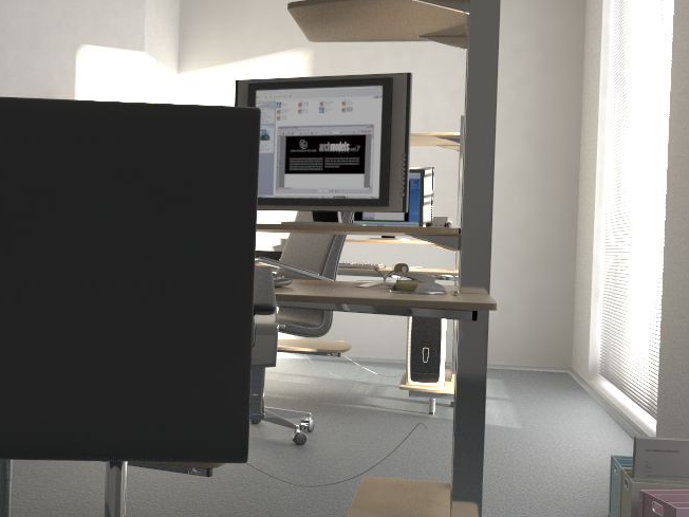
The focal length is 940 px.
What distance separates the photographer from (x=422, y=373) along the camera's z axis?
15.9 ft

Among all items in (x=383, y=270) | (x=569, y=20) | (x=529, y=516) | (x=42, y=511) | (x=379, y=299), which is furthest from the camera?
(x=569, y=20)

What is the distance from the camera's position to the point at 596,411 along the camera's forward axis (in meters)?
5.13

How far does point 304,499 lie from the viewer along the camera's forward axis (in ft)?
10.1

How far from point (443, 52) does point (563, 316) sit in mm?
2107

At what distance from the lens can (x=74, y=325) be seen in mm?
1503

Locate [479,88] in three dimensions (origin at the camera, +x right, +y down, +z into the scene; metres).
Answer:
(0.32, -0.41, 2.29)

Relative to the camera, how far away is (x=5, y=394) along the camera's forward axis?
1.50 meters

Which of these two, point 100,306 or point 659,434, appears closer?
point 100,306

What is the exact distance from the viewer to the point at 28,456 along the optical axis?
1.53m

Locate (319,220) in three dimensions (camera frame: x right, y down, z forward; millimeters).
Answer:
(-73, -110, 2714)

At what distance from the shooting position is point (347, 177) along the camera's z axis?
2.58 metres

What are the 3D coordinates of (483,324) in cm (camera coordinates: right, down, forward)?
(33, 16, 229)

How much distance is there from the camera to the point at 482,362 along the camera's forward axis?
2.29 meters

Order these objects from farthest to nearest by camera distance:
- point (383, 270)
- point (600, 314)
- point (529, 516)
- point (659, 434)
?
point (600, 314) → point (383, 270) → point (659, 434) → point (529, 516)

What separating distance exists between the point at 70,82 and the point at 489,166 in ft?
13.8

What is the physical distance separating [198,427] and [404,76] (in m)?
1.33

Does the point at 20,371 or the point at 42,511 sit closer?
the point at 20,371

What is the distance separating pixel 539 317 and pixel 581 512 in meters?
3.85

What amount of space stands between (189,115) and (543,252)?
5.68 meters

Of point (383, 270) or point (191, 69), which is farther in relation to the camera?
point (191, 69)

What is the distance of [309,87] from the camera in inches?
103

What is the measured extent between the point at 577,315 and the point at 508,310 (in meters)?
0.49
